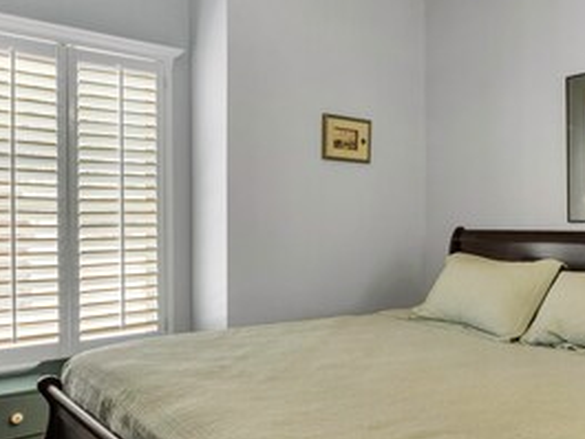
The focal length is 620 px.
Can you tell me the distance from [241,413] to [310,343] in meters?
0.91

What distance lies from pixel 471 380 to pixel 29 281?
2.30 meters

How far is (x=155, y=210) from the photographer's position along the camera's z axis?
12.2ft

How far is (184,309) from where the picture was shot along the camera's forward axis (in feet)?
12.5

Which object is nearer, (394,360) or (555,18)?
(394,360)

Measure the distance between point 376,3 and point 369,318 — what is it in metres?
2.09

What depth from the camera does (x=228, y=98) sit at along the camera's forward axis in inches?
136

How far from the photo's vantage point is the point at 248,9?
3.51 m

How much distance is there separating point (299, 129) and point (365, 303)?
3.87 feet

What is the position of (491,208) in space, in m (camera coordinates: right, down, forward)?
(1.22, -0.07, 3.61)

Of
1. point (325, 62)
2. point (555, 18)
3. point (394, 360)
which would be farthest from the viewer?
point (325, 62)

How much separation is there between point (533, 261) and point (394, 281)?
1.15 metres

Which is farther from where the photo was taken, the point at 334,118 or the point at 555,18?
the point at 334,118

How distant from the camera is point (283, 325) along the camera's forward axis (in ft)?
9.93

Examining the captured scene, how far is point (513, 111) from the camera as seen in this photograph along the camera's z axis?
11.3 feet

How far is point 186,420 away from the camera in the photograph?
1.75m

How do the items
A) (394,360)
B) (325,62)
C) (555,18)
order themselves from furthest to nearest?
(325,62) → (555,18) → (394,360)

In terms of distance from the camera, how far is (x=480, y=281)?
284 centimetres

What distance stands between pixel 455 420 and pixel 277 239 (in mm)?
2182

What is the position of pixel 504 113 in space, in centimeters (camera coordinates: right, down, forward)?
(127, -64, 352)

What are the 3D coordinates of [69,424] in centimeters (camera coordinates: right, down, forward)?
(-73, 72, 240)

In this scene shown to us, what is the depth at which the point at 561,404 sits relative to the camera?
5.21 ft
